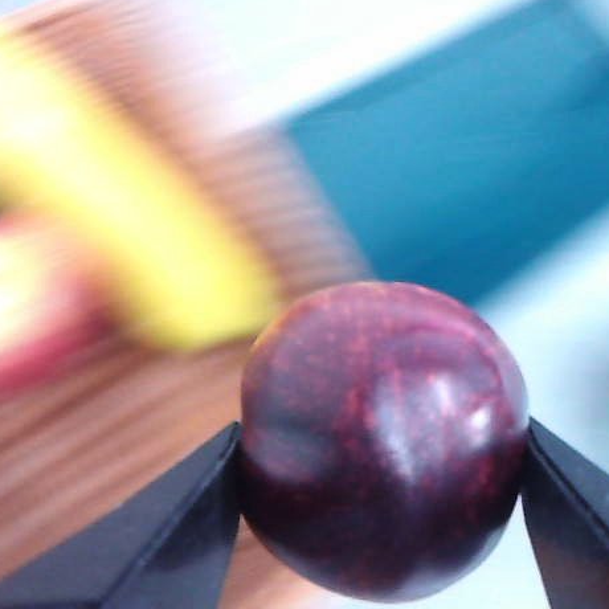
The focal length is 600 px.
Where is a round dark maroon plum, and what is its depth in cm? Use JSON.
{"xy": [383, 442], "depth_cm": 9.0}
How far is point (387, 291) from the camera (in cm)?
10.9
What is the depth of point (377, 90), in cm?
37.2
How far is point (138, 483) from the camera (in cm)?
27.5
